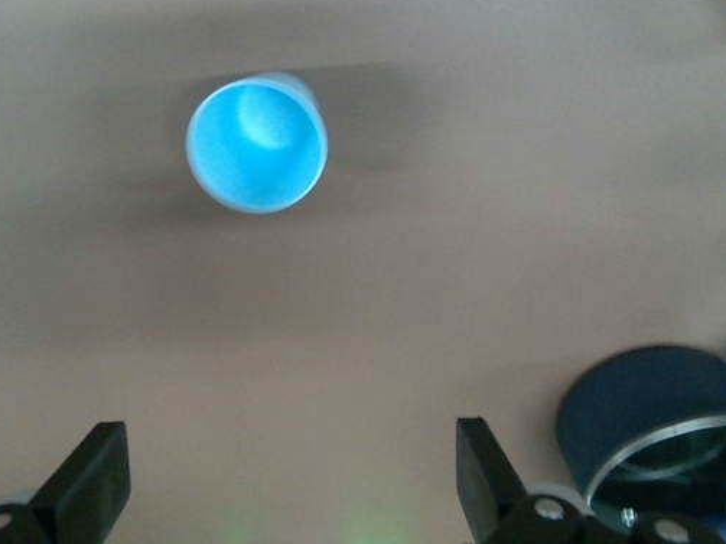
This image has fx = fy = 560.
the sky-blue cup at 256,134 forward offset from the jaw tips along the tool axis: 23.9 cm
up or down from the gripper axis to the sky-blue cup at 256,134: up
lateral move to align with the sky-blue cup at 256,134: 3.9 cm to the left
